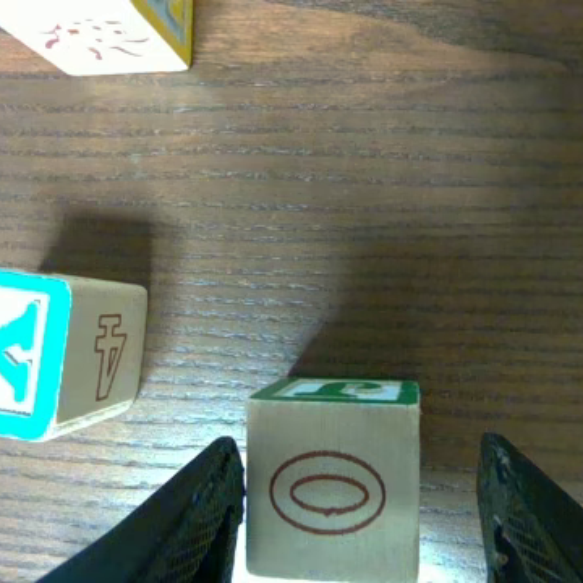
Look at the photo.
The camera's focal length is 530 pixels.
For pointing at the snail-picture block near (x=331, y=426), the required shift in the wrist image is up.
